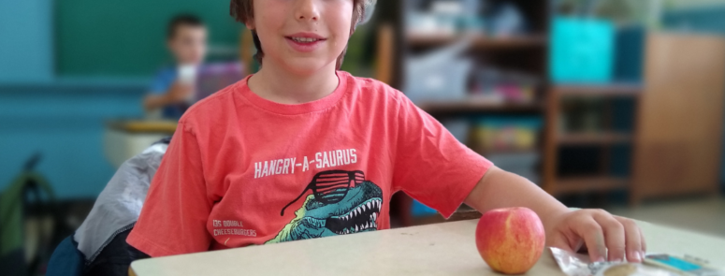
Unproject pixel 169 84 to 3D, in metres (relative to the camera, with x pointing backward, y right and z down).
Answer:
(-2.67, -0.89, -0.25)

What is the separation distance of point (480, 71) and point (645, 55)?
1069 mm

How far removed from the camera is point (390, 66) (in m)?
2.87

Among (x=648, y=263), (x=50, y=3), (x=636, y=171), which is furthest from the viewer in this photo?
(x=636, y=171)

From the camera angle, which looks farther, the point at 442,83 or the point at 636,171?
the point at 636,171

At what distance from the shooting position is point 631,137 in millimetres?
3535

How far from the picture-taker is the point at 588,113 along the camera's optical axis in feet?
11.9

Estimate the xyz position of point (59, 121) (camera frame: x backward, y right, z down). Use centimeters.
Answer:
(-304, -160, -9)

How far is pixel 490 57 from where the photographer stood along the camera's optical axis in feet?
11.1

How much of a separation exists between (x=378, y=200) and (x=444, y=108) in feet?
7.88

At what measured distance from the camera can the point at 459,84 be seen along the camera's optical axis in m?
3.06

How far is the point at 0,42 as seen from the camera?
2831 millimetres

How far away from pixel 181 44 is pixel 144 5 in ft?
1.80

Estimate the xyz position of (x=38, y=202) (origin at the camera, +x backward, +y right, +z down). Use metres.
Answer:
(-2.08, -1.17, 0.23)

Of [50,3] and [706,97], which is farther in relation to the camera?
[706,97]

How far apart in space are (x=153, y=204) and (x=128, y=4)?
8.63 feet

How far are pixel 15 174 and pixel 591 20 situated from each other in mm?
3336

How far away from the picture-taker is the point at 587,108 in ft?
12.0

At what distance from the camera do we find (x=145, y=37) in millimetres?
3125

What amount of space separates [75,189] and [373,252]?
2996 mm

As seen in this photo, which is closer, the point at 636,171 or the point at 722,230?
the point at 722,230

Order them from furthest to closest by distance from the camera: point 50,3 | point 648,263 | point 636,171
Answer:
point 636,171, point 50,3, point 648,263

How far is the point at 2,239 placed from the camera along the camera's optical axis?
5.63 ft
